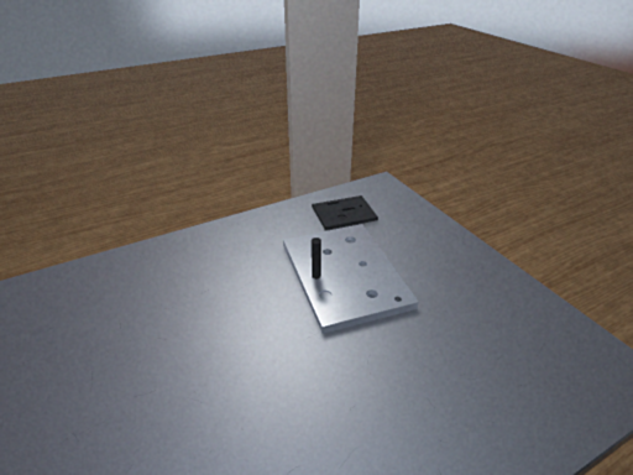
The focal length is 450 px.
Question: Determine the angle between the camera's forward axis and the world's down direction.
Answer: Around 53°

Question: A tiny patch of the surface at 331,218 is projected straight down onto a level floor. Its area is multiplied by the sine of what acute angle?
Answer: Around 88°

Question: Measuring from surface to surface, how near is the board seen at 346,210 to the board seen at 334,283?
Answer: Around 19 millimetres

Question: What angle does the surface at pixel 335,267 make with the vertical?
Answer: Around 90°

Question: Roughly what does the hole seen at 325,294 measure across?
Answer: Around 19 millimetres

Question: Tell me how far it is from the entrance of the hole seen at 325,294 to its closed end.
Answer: Around 3 millimetres

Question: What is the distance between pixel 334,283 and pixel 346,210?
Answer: Around 204 millimetres

